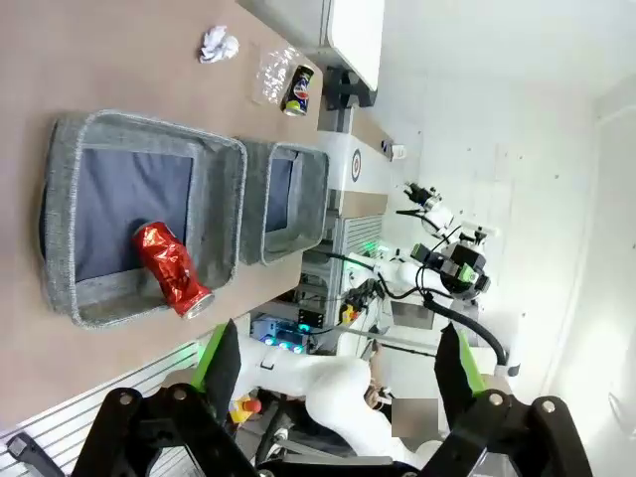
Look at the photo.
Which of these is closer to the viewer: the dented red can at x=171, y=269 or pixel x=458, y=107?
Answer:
The dented red can at x=171, y=269
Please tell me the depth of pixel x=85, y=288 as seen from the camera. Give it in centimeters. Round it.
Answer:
About 37 centimeters
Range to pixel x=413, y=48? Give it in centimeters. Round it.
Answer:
About 305 centimeters
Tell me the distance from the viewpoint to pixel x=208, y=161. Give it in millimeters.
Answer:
About 534 millimeters
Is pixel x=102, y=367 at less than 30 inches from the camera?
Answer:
Yes
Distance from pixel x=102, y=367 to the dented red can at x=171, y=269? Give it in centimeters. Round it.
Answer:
About 18 centimeters
